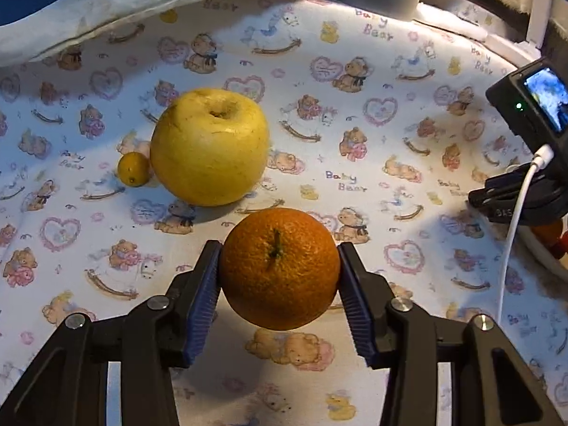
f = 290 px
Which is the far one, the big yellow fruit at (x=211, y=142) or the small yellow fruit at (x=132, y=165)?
The small yellow fruit is more distant.
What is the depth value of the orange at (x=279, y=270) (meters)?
Somewhere near 0.095 m.
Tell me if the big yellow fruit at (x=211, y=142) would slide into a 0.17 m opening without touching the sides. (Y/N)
Y
